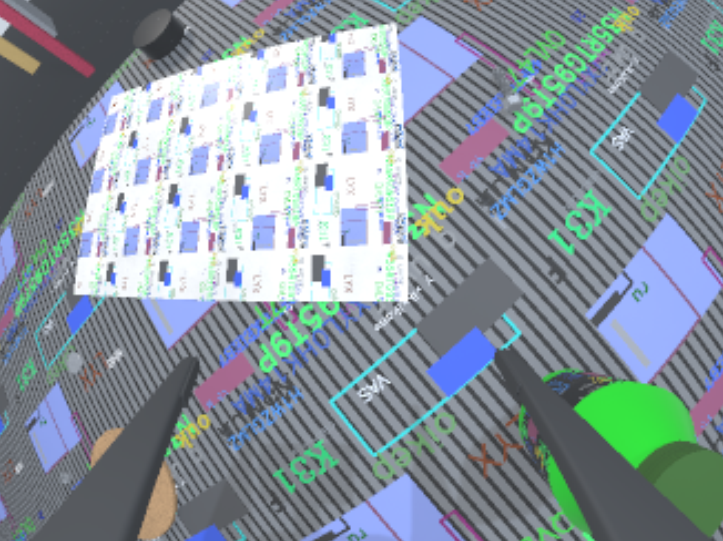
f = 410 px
In camera coordinates, the cylinder at (158,34) has a depth of 31 centimetres.
The segment joining point (597,147) and the cylinder at (158,34) has a length of 38 centimetres.
The z-distance from the camera to the bottle at (639,437) is 9 centimetres.
From the viewpoint of this photo, the bolt at (511,100) is 23 centimetres away.
Of point (1,320) and point (506,5), the one sitting further away is point (1,320).
